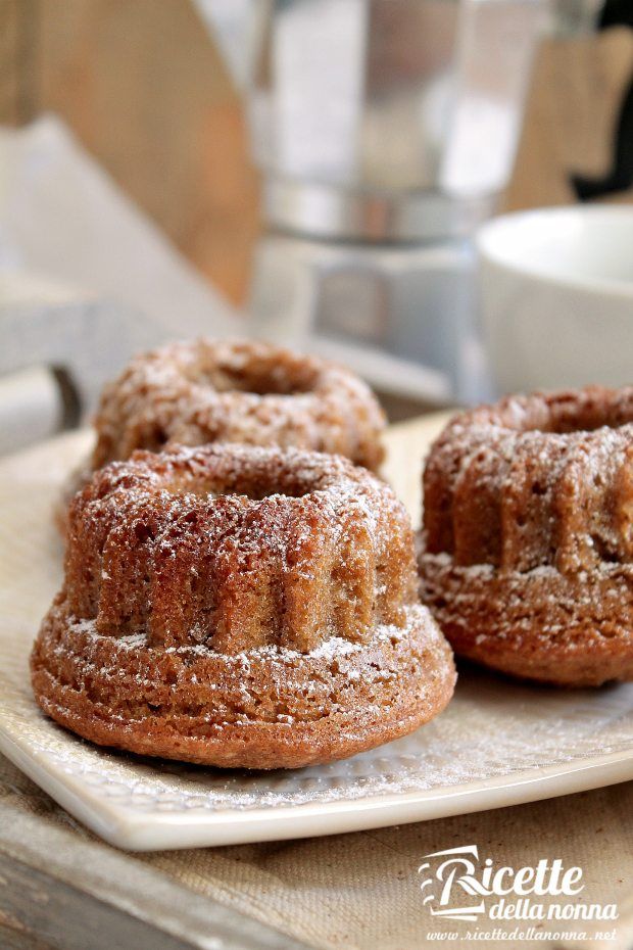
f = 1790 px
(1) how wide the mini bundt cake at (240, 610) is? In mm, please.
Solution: 78
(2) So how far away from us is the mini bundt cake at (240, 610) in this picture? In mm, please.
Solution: 363
